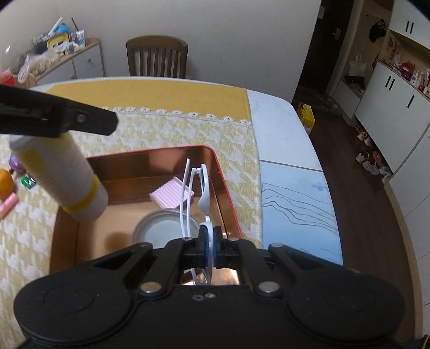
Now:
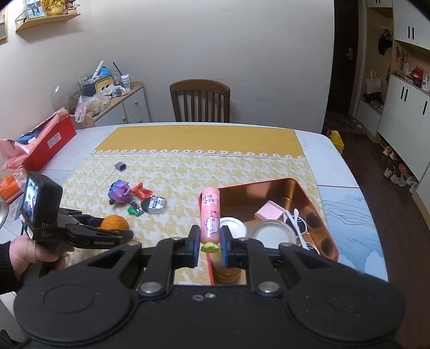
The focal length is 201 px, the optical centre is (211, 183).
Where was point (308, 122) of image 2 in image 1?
[274, 90]
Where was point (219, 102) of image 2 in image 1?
[176, 59]
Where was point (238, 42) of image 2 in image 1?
out of view
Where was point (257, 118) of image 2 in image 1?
[218, 81]
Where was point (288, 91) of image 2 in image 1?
[257, 55]
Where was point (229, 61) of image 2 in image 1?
[194, 17]
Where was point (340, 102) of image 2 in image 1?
[317, 79]
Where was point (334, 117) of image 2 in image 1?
[308, 92]
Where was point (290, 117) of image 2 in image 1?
[256, 83]
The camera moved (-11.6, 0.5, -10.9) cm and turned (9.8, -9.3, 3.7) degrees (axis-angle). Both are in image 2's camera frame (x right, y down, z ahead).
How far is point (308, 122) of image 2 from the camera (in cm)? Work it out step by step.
Same point in image 1: (274, 90)
Lens distortion: too large to triangulate
Depth by eye ≈ 125.9 cm
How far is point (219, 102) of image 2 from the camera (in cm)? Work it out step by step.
Same point in image 1: (176, 59)
Lens distortion: too large to triangulate
Depth by eye ≈ 114.5 cm
